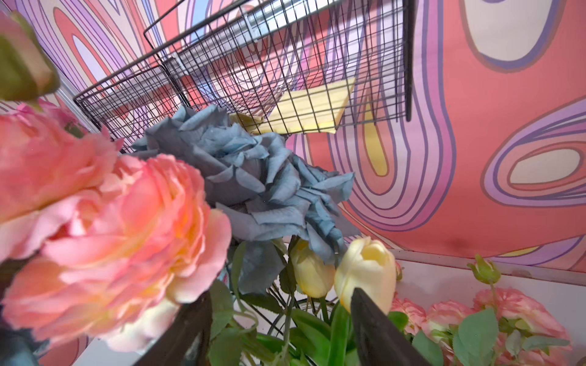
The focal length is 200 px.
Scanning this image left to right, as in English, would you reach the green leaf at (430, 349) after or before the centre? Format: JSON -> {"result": "after"}
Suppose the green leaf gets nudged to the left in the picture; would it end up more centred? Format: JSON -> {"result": "yes"}
